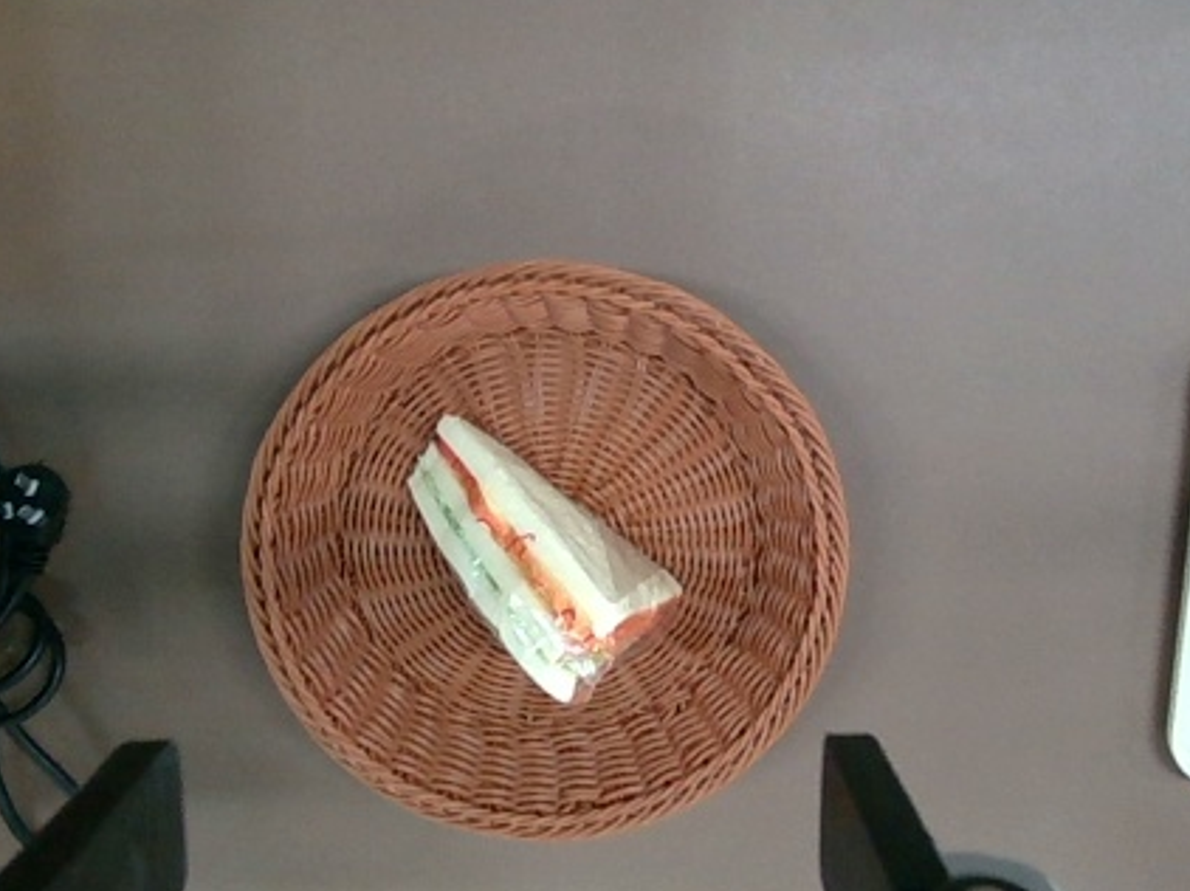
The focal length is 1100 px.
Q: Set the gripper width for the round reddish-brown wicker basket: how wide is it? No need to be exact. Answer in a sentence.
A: I'd estimate 0.29 m.
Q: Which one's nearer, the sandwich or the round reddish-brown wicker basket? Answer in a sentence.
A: The sandwich is closer to the camera.
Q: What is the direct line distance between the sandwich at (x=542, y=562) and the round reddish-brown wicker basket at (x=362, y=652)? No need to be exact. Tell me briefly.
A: Close to 0.15 m.
